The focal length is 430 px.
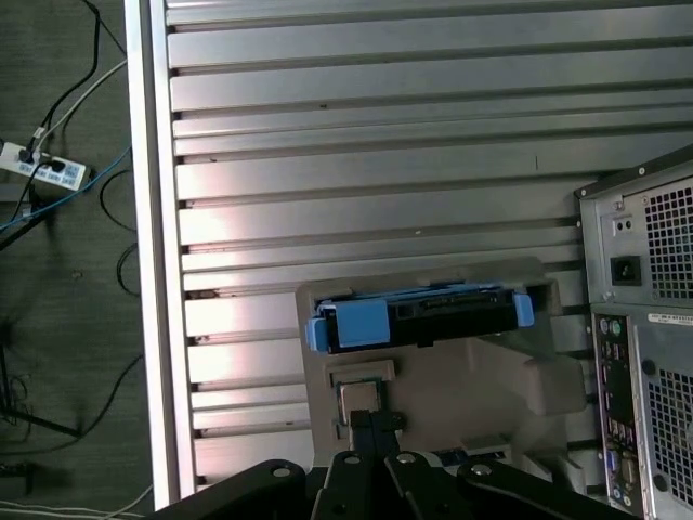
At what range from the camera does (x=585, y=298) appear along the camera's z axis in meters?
0.382

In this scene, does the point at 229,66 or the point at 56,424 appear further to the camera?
the point at 56,424

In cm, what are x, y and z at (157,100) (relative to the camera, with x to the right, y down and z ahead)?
(-16.6, -14.7, 38.0)

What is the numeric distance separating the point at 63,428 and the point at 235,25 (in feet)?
3.971

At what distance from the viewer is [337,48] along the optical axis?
38.8cm

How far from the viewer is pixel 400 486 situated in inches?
4.06

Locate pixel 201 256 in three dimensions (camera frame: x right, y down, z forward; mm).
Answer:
(-125, -8, 377)

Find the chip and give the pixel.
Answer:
[357, 402]

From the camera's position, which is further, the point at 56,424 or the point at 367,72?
the point at 56,424

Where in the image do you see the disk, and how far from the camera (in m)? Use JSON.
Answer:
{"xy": [418, 316], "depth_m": 0.222}

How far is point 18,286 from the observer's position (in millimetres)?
1187

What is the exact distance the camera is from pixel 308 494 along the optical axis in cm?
10.9

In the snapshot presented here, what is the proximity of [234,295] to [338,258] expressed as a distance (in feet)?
0.319

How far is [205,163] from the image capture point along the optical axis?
38.4cm

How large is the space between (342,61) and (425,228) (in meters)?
0.170

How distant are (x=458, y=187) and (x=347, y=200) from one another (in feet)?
0.332

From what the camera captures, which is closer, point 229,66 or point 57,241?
point 229,66

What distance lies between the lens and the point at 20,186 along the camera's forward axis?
115.1 centimetres

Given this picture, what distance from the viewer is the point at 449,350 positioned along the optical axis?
1.215 feet
